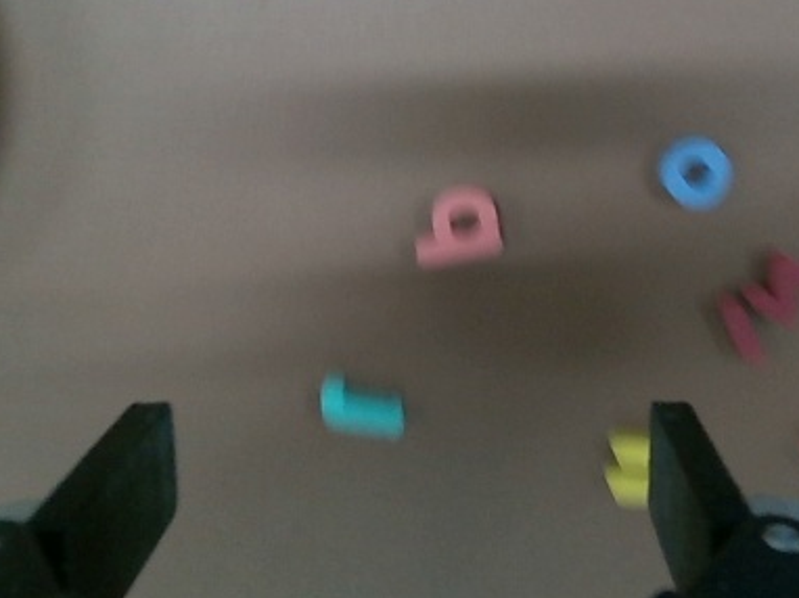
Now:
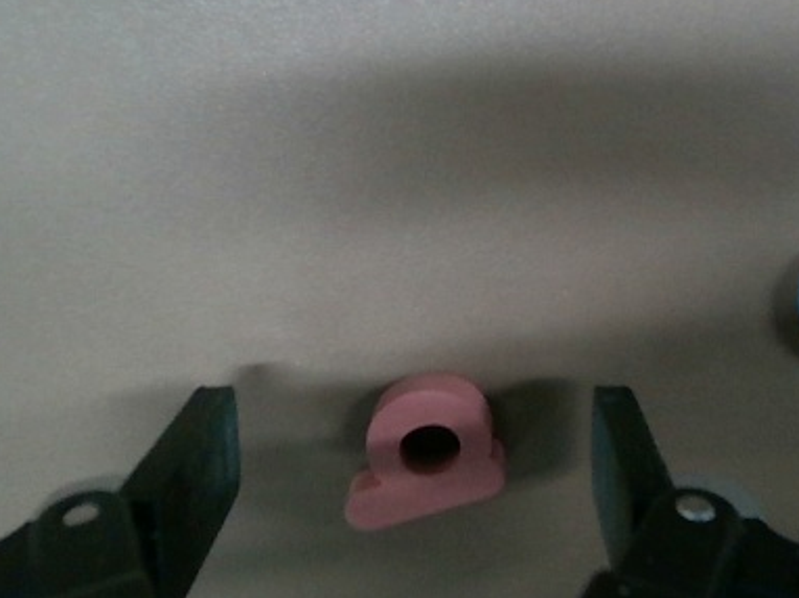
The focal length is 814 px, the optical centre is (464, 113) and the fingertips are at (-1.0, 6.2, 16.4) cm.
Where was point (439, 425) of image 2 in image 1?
[469, 209]
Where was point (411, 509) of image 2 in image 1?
[454, 258]
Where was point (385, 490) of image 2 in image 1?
[440, 247]
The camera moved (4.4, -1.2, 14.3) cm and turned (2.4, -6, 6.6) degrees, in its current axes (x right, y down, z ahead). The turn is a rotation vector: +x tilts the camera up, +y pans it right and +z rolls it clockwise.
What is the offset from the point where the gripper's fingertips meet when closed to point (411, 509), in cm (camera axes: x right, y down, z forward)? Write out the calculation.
Same point in image 1: (454, 258)
Lens distortion: small
Corrected for the turn = (454, 258) rotated by (-2.4, 6, -6.6) degrees = (559, 290)
Parallax in y = 290 − 509 = -219 px
Pixels from centre = 290 − 113 = 177 px
Depth = (focal length × move down − pixels from centre × move ahead) ÷ parallax = (814 × (-1.2) − 177 × 14.3) ÷ (-219) = (-976.8 − 2531.1) ÷ (-219) = -3507.9 ÷ (-219) = 16.0 cm
Right of the camera = (x − centre x) × depth ÷ focal length = (411 − 464) × 16.0 ÷ 814 = -1.0 cm
Down from the camera = (y − centre y) × depth ÷ focal length = (509 − 113) × 16.0 ÷ 814 = 7.8 cm
From the fingertips = (right, down, depth) − fingertips = (-1.0, 7.8, 16.0) − (-1.0, 6.2, 16.4) = (0.0, 1.6, -0.4) cm
Would closing now pinch that exact spot? maybe
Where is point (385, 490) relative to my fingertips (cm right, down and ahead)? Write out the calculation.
Same point in image 1: (440, 247)
Lens distortion: small
Corrected for the turn = (440, 247) rotated by (-2.4, 6, -6.6) degrees = (543, 280)
Parallax in y = 280 − 490 = -210 px
Pixels from centre = 280 − 113 = 167 px
Depth = (focal length × move down − pixels from centre × move ahead) ÷ parallax = (814 × (-1.2) − 167 × 14.3) ÷ (-210) = (-976.8 − 2388.1) ÷ (-210) = -3364.9 ÷ (-210) = 16.0 cm
Right of the camera = (x − centre x) × depth ÷ focal length = (385 − 464) × 16.0 ÷ 814 = -1.6 cm
Down from the camera = (y − centre y) × depth ÷ focal length = (490 − 113) × 16.0 ÷ 814 = 7.4 cm
From the fingertips = (right, down, depth) − fingertips = (-1.6, 7.4, 16.0) − (-1.0, 6.2, 16.4) = (-0.6, 1.2, -0.4) cm
Would closing now pinch that exact spot? maybe
